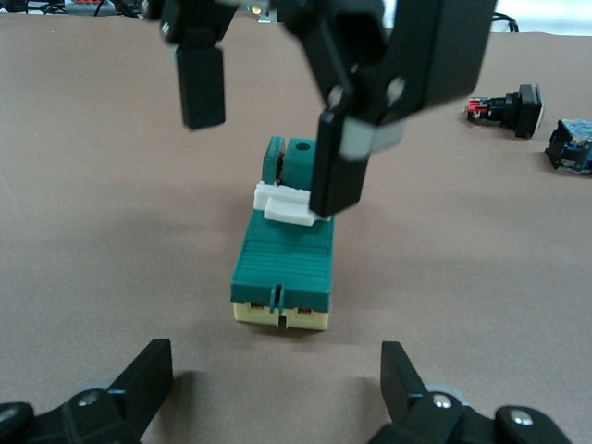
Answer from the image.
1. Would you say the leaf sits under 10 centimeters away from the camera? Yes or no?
This image doesn't seem to have a leaf in it.
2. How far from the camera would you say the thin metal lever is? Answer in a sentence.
I can't find the thin metal lever in this picture.
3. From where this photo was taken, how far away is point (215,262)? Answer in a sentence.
The scene depth at point (215,262) is 20.2 centimeters.
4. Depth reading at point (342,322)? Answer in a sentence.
Along the camera's viewing axis, point (342,322) is 17.4 centimeters out.
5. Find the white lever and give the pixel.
(288,204)
